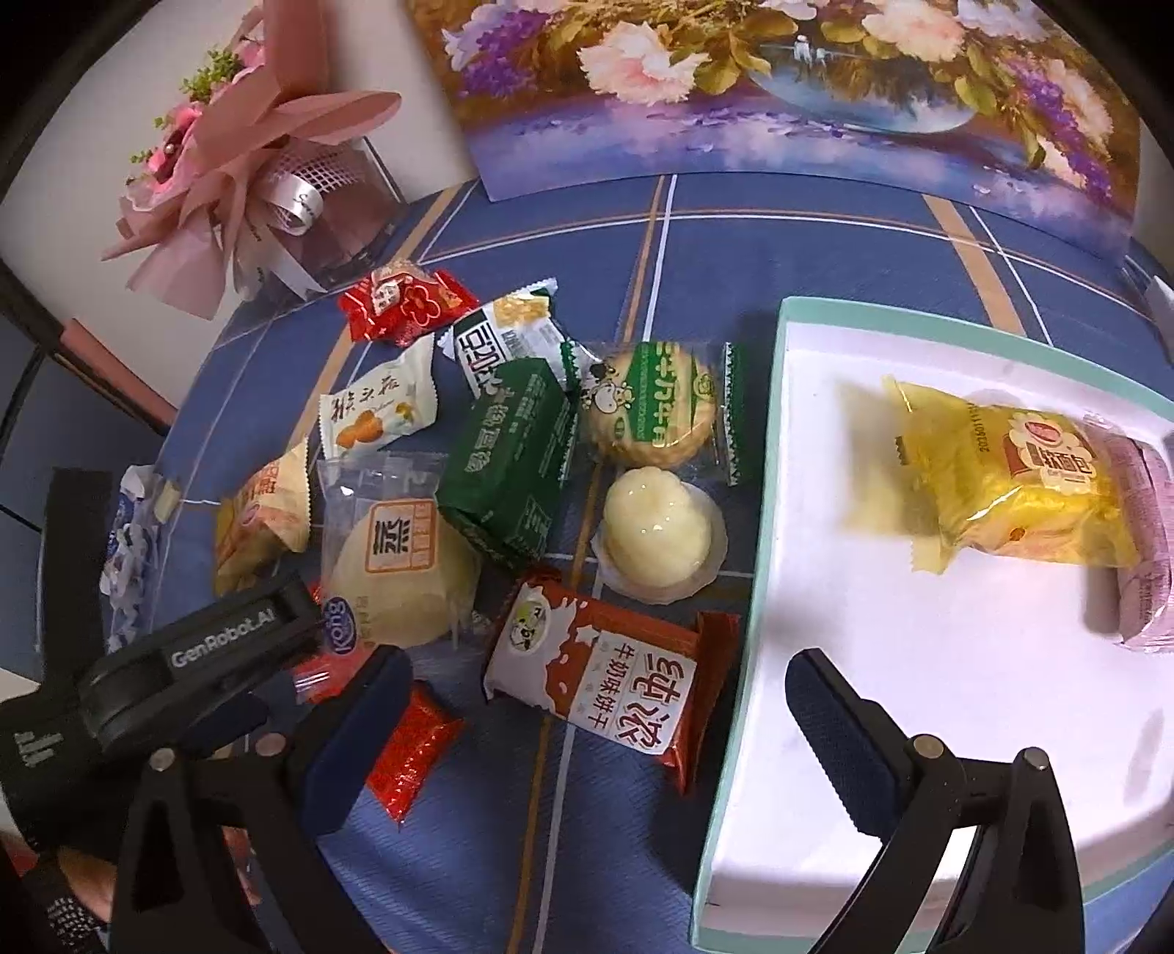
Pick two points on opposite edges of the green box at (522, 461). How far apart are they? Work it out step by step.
Physical size ≈ 4.5 cm
Endpoints: (454, 442), (566, 474)
Apparent size = √((566 - 454)² + (474 - 442)²) = 116 px
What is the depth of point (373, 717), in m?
0.081
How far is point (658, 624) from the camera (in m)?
0.135
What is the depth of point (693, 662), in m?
0.130
